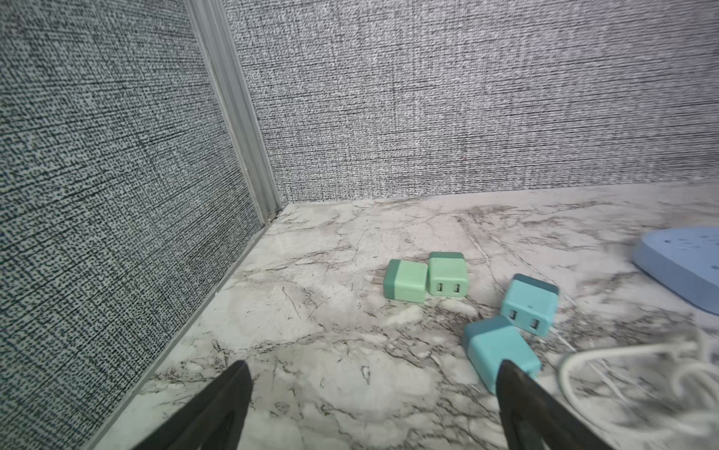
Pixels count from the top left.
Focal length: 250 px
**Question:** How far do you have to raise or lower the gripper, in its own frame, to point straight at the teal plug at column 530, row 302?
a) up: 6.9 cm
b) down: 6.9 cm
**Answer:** b

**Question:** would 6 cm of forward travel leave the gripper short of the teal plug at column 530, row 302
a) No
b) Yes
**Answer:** b

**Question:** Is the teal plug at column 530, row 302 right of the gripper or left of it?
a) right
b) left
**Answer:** a

